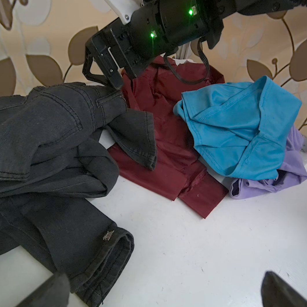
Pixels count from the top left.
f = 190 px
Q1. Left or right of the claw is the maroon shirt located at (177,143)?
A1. Right

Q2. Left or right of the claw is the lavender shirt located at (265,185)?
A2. Right

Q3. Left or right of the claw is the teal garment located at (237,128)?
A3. Right

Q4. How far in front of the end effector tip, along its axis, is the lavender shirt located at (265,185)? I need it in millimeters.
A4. Around 285 mm

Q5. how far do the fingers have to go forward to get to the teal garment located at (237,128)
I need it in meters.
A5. Around 0.324 m

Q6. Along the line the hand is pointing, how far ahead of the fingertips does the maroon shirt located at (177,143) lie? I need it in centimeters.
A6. Around 37.4 cm

